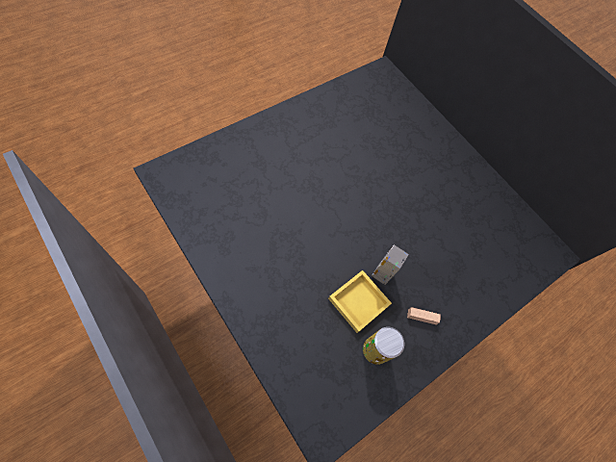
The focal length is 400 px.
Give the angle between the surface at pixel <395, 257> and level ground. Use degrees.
1°.
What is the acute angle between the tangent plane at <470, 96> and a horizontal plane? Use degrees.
90°.
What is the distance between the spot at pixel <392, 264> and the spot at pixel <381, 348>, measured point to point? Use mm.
196 millimeters.
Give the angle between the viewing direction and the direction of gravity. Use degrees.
26°.
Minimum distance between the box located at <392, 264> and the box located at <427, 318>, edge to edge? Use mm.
84 millimeters.
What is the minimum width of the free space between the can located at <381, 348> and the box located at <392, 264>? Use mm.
136 millimeters.
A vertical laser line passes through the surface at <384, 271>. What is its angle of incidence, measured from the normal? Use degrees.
90°.
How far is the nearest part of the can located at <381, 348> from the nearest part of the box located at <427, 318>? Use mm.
86 millimeters.
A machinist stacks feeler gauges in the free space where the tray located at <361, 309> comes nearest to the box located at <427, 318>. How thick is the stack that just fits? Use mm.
50 millimeters.
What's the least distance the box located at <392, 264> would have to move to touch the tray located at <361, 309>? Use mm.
17 millimeters.
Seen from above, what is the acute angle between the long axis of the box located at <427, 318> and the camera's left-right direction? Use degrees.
12°.
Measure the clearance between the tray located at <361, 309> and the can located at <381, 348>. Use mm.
26 millimeters.
